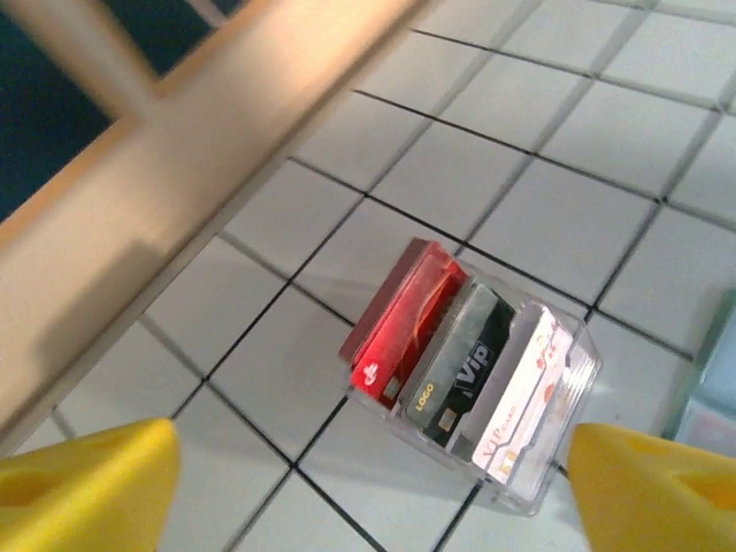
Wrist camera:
Operator: How far must you still advance to be level with the red credit card? Round it. Spell it out.
Robot: fourteen centimetres
